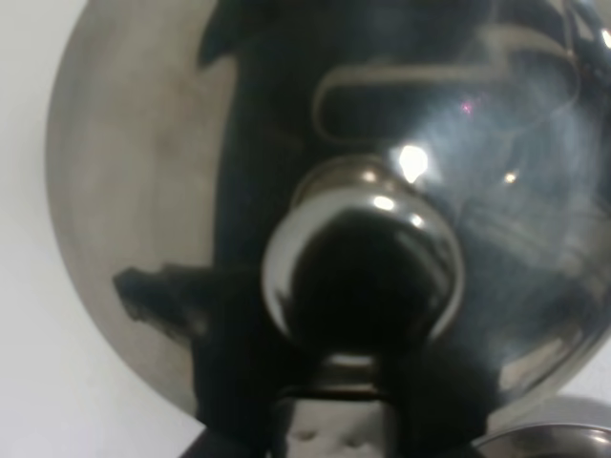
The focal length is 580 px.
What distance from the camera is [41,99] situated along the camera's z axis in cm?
22.9

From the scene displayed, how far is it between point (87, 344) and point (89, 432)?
37 mm

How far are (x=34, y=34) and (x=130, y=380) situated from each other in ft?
0.46

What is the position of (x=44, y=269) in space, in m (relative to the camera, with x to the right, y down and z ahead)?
(-0.105, 0.017, 0.237)

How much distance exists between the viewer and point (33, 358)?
0.25 m

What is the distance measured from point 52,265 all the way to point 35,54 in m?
0.08

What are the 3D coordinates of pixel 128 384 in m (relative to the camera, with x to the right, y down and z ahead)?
(-0.070, 0.062, 0.231)

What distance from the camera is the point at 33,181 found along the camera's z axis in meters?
0.23

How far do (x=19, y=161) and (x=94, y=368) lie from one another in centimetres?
8.8

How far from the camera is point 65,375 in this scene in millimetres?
241

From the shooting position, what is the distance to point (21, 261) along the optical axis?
24.0cm

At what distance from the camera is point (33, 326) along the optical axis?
244mm

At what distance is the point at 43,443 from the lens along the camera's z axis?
0.818 ft

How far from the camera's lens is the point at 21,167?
0.23 meters

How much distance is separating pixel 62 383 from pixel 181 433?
0.189 ft

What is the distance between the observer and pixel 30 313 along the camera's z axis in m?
0.24

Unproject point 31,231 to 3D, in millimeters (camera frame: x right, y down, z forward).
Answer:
(-110, 2, 236)

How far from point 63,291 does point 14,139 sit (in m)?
0.06
